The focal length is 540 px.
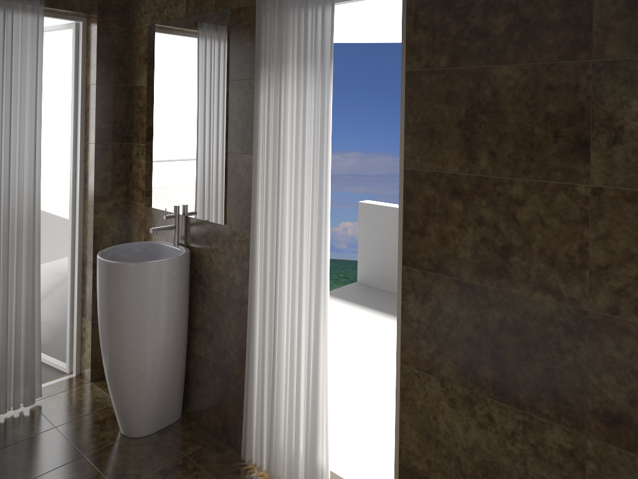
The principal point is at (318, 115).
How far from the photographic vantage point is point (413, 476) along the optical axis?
6.32ft

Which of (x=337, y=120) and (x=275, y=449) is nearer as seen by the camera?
(x=275, y=449)

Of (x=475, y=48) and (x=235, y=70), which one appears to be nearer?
(x=475, y=48)

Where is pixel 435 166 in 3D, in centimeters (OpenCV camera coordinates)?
(41, 18, 188)

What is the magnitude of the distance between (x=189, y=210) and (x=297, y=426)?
118 centimetres

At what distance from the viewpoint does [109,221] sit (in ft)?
10.8

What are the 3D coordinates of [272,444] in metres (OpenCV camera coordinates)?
(-0.20, 1.43, 2.35)

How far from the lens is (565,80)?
1.59 metres

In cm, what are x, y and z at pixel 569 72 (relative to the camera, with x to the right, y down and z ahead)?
(74, -13, 158)

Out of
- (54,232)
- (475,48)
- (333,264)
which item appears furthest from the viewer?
(333,264)

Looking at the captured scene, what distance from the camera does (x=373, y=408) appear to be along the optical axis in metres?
3.04

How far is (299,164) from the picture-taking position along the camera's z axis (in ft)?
7.55

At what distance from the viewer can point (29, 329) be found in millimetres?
2913

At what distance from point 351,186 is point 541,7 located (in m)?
15.2

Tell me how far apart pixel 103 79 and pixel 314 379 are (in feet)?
6.96

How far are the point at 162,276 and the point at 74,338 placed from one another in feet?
3.90

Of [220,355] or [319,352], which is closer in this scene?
[319,352]

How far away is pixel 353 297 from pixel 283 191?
2.93 metres

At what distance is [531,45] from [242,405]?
6.91 feet

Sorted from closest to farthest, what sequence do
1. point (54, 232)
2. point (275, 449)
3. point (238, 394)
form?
1. point (275, 449)
2. point (238, 394)
3. point (54, 232)

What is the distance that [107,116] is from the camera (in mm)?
3287

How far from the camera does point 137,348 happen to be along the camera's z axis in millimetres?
2576

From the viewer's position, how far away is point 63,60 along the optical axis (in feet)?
11.2
